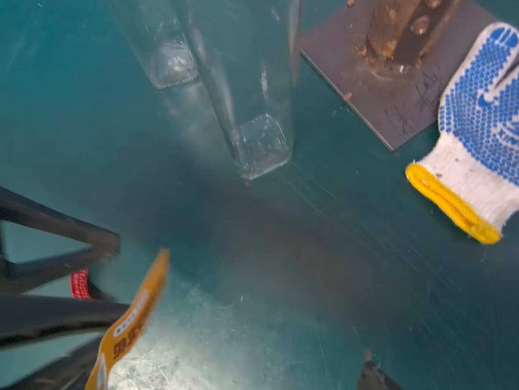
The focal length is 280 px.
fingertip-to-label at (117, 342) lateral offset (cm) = left 4.3
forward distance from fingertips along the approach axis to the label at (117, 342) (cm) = 1.7
